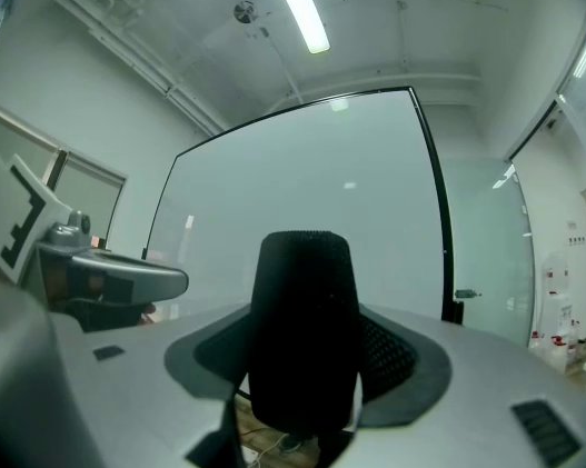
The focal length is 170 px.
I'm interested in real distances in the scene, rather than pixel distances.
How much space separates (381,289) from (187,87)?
234.5 cm

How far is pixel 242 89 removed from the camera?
1893 mm

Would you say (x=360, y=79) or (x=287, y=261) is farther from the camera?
(x=360, y=79)

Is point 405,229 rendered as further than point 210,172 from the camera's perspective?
No

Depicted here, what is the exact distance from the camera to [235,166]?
53.1 centimetres

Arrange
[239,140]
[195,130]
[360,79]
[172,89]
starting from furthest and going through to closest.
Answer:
[195,130], [360,79], [172,89], [239,140]

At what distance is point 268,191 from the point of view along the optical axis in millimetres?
440

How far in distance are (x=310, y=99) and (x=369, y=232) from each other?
246.1 cm

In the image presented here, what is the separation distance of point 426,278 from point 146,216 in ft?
7.383

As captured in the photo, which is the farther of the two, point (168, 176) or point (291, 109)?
point (168, 176)

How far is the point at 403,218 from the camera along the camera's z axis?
28.7 cm

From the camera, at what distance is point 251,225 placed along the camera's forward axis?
44.1cm

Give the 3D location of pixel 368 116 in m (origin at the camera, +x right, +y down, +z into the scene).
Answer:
(0.199, -0.310, 0.358)

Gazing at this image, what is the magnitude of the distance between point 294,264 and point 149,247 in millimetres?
959

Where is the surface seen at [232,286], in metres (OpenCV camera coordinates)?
(-0.159, 0.139, 0.426)

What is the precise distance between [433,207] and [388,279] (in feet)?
0.542

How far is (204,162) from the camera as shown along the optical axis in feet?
2.081

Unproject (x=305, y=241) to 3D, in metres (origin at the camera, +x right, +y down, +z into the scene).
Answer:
(0.008, 0.005, 0.105)

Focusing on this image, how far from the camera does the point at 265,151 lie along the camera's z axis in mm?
483

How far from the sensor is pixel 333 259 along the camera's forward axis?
0.336 ft

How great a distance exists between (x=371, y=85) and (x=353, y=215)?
7.828ft

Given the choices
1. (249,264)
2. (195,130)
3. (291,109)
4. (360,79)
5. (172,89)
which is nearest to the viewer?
(249,264)

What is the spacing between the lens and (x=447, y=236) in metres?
0.242
